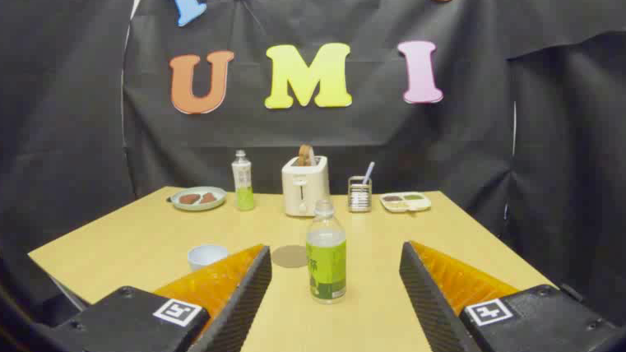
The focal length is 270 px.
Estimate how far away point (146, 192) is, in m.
1.035
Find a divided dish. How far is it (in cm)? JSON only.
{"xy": [405, 201], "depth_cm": 80.7}
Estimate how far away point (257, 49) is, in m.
1.044
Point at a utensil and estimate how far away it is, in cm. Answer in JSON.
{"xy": [360, 193], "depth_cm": 79.0}
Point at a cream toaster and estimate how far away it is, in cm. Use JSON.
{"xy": [306, 184], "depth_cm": 74.0}
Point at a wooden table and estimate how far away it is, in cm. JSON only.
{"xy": [373, 322], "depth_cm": 29.3}
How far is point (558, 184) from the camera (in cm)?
69.8
